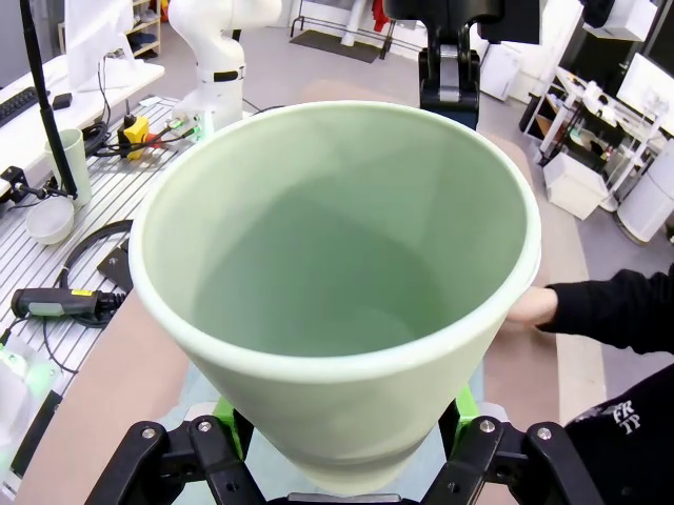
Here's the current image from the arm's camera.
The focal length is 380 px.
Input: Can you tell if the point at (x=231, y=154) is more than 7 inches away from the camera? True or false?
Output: false
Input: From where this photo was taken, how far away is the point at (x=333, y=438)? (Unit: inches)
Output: Around 3.0 inches.
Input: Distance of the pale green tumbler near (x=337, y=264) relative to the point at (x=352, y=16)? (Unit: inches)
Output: Around 162.3 inches, point to point.
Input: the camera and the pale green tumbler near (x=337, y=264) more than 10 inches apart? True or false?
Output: false
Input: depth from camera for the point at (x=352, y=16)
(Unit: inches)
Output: Around 131.8 inches.
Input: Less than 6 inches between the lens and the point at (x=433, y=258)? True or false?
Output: true
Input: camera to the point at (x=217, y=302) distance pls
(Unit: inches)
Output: I'd say 4.4 inches.
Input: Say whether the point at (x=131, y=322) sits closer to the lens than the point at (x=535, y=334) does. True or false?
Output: true
